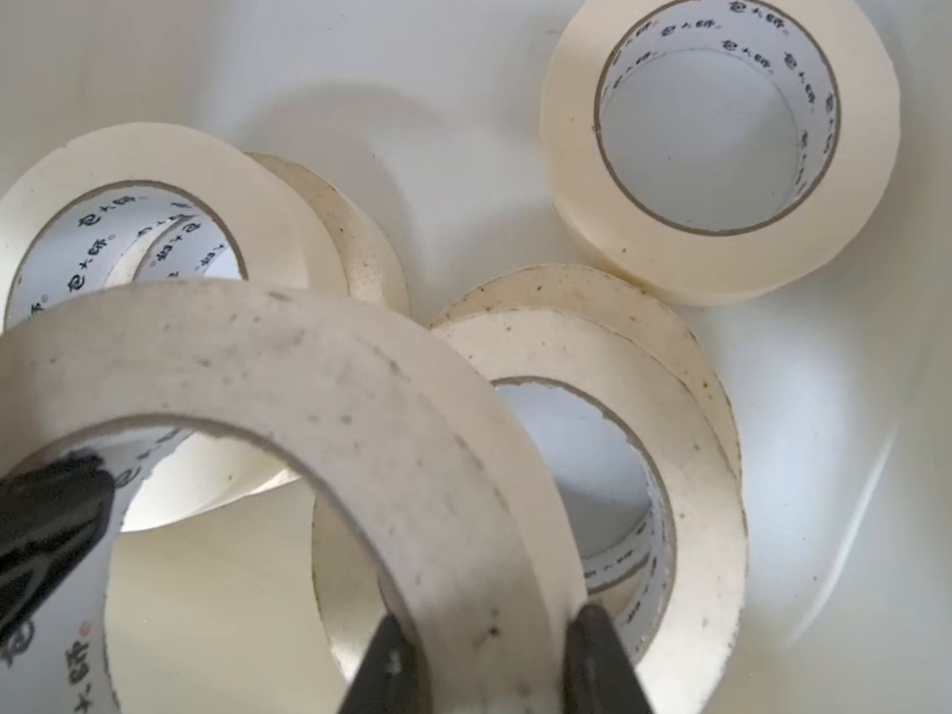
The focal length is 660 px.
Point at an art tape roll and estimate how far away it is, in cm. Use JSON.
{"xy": [711, 193], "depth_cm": 25.5}
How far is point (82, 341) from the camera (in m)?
0.095
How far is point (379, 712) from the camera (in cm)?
7.4
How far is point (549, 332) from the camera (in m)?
0.183
